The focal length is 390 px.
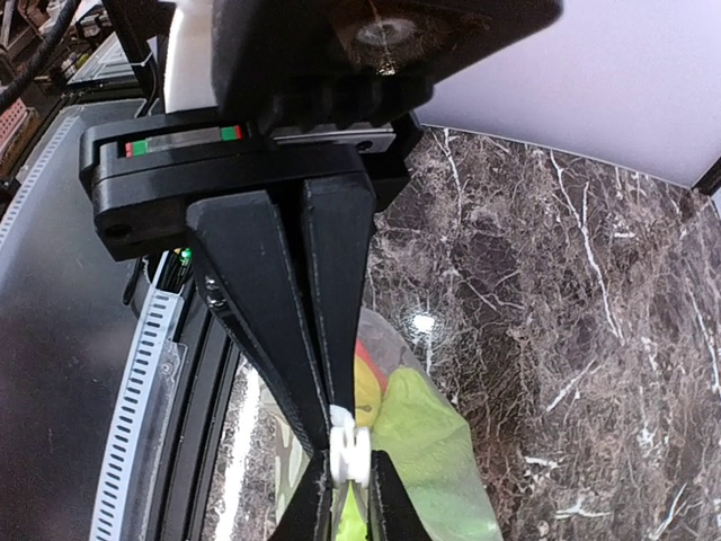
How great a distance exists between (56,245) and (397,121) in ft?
1.76

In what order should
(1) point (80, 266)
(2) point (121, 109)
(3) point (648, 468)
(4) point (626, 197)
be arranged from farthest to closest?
(2) point (121, 109), (4) point (626, 197), (1) point (80, 266), (3) point (648, 468)

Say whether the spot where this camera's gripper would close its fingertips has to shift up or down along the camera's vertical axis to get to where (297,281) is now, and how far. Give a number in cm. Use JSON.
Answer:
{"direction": "up", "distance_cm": 4.9}

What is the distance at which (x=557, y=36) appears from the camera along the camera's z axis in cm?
38.6

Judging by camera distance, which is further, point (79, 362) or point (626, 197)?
point (626, 197)

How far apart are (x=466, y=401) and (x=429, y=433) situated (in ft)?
0.43

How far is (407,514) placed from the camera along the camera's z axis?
64 millimetres

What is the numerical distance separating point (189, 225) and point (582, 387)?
414mm

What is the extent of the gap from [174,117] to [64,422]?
1.407ft

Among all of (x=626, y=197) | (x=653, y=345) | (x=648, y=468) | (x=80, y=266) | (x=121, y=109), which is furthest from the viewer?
(x=121, y=109)

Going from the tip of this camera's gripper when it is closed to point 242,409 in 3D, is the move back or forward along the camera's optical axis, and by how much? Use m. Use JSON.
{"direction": "forward", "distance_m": 0.258}

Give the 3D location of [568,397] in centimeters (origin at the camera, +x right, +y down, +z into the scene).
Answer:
(22.9, 13.2, 34.7)

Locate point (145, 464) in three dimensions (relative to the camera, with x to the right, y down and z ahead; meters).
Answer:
(-0.207, 0.196, 0.321)

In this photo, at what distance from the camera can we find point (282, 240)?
0.09 metres

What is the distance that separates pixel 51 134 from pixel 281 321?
0.76 m

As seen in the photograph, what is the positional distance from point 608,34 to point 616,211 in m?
0.24

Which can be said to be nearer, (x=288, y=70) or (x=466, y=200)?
(x=288, y=70)

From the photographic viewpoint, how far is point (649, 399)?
0.34 metres

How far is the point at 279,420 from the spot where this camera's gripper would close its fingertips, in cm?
27.7

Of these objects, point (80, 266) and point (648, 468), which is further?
point (80, 266)

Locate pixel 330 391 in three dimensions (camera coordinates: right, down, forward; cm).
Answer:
(-0.5, 3.0, 9.4)

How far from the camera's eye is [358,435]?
0.09 m

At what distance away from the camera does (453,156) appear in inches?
19.18

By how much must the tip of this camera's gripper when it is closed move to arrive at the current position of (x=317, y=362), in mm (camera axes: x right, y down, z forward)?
(-9, -29, 0)

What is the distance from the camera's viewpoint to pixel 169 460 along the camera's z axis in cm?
32.6

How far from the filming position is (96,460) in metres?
0.32

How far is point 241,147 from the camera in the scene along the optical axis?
0.09 meters
